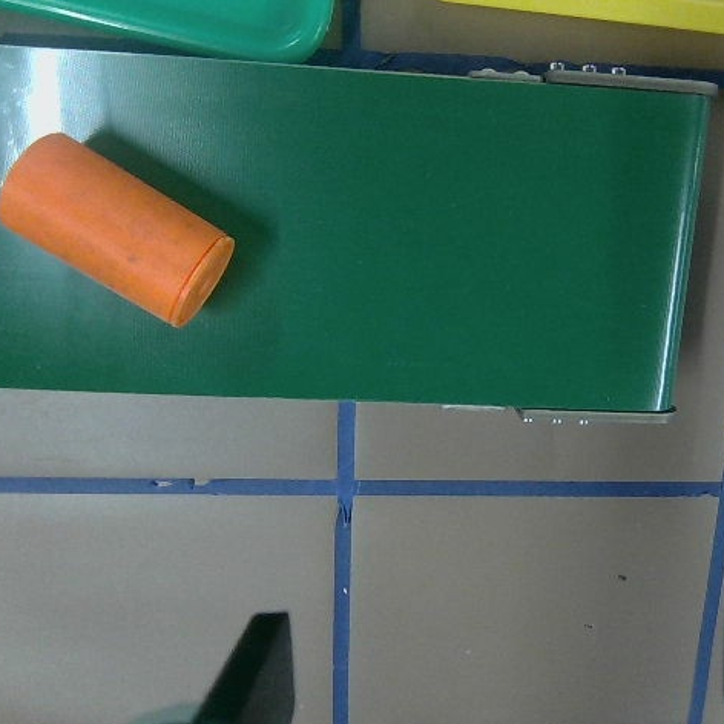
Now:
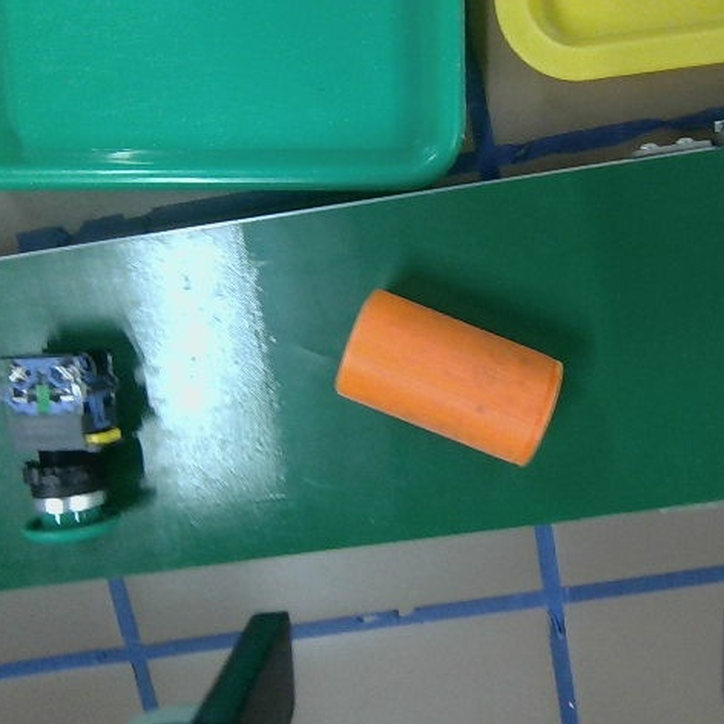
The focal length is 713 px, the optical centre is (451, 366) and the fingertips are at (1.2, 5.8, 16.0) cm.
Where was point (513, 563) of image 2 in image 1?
[312, 450]
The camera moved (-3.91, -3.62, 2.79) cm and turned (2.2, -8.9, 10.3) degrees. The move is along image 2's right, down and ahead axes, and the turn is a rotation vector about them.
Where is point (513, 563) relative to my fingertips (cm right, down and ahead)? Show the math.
In image 1: (312, 450)
Lens distortion: small
With the camera's turn undone = (312, 450) rotated by (-2.2, 8.9, -10.3) degrees = (443, 490)
Parallax in y = 490 - 563 = -73 px
Pixels from centre = 490 - 366 = 124 px
Depth = (focal length * move down - pixels from centre * move ahead) / parallax = (713 * (-3.62) - 124 * 2.79) / (-73) = (-2581.06 - 345.96) / (-73) = -2927.02 / (-73) = 40.1 cm
Right of the camera = (x - centre x) * depth / focal length = (513 - 451) * 40.1 / 713 = 3.5 cm
Down from the camera = (y - centre y) * depth / focal length = (563 - 366) * 40.1 / 713 = 11.1 cm
From the fingertips = (right, down, depth) - fingertips = (3.5, 11.1, 40.1) - (1.2, 5.8, 16.0) = (2.3, 5.3, 24.1) cm
Is that point where the fingertips would close? no
